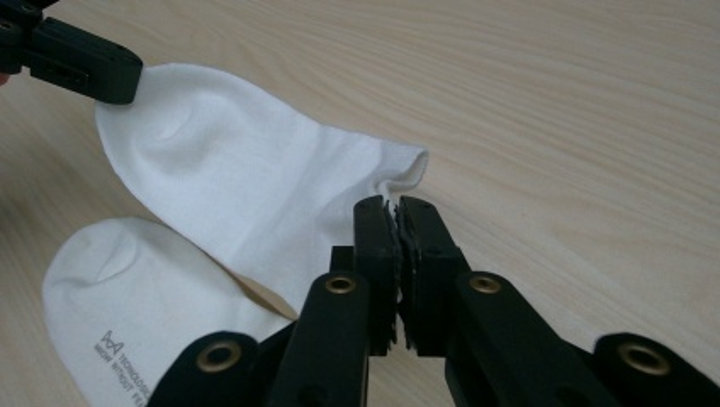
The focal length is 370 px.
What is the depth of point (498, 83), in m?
0.240
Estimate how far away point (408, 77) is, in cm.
25.3
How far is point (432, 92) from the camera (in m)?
0.243
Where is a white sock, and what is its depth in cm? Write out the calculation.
Pixel: (253, 177)
Edge pixels: (198, 245), (283, 102)
Size in the image = sqrt((283 - 198)^2 + (245 - 102)^2) = 166 px
Actual size ≈ 8.1 cm
Depth = focal length * actual size / size in the image = 370 * 8.1 / 166 = 18.1 cm
